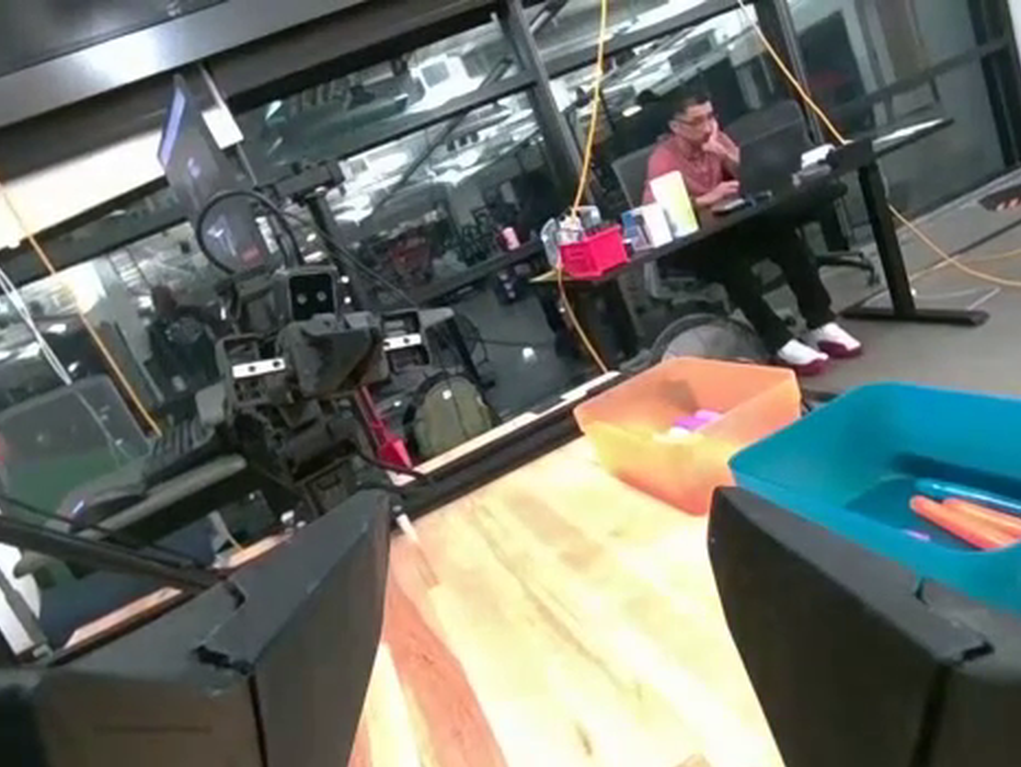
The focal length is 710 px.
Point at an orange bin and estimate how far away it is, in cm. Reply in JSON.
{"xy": [669, 461], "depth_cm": 53.3}
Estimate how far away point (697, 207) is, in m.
2.605
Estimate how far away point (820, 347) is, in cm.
309.7
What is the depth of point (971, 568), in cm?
28.5
